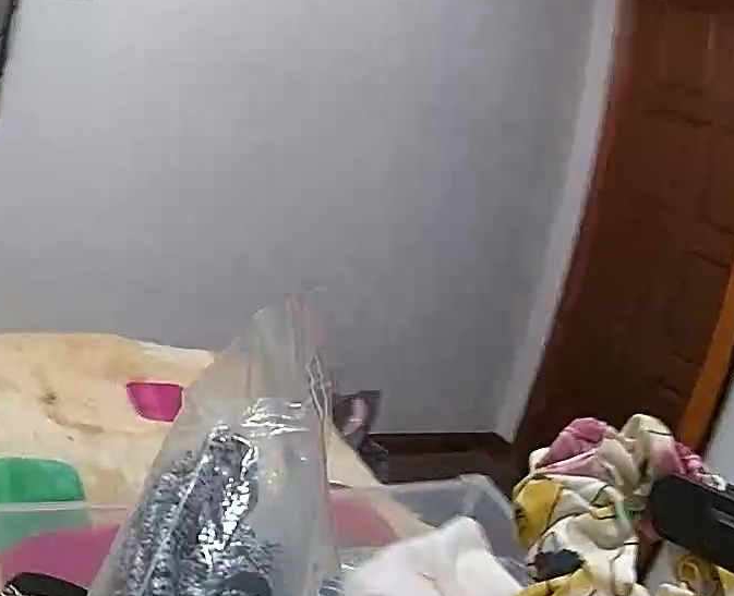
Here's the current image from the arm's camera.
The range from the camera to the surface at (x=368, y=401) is 1806 mm.
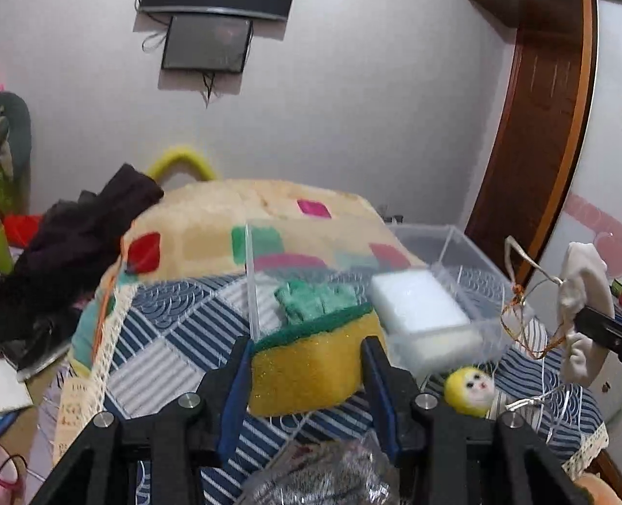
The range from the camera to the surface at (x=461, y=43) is 1495 mm.
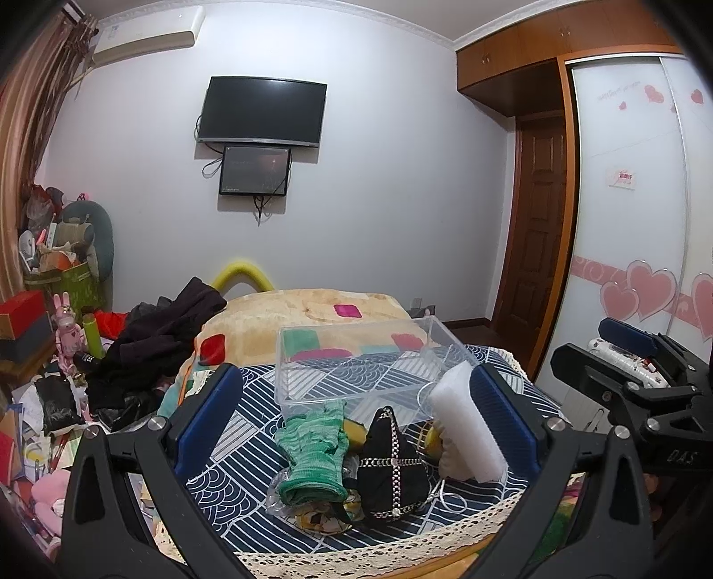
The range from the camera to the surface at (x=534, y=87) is 1225 mm.
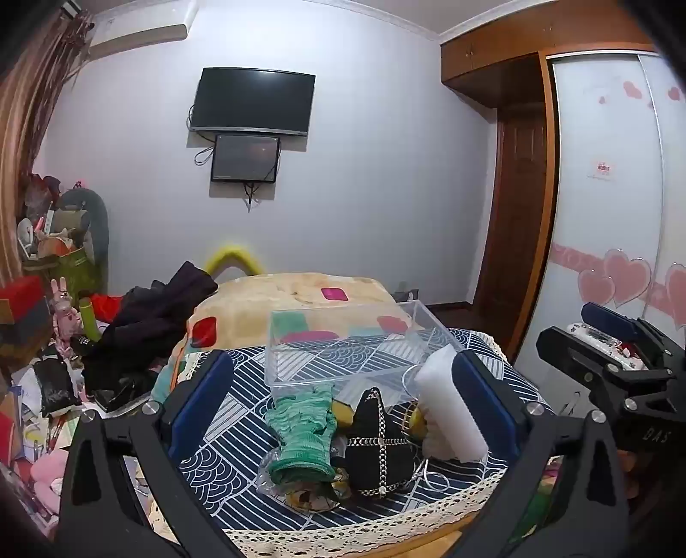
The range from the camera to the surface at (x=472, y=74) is 1355 mm.
